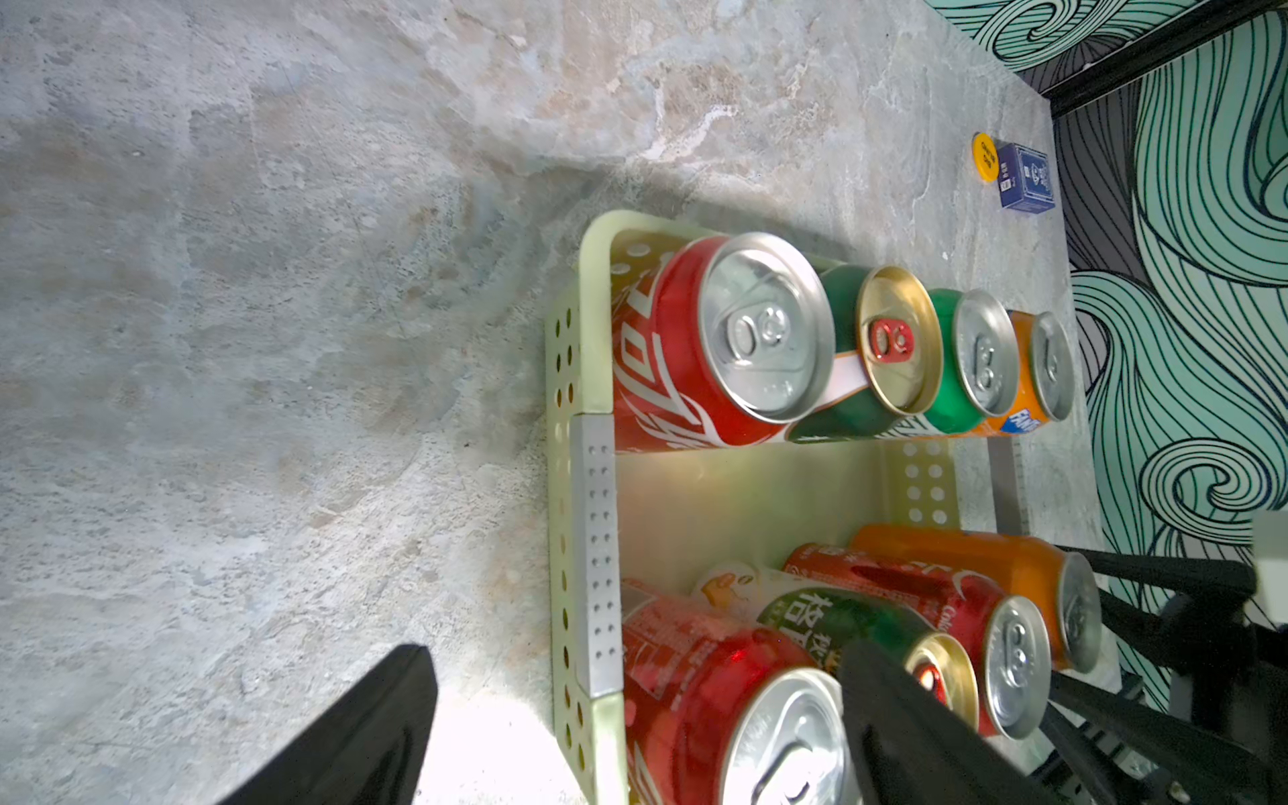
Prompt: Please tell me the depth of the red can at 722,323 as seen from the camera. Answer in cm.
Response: About 12.9 cm

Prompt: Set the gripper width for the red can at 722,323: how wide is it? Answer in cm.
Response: About 7.1 cm

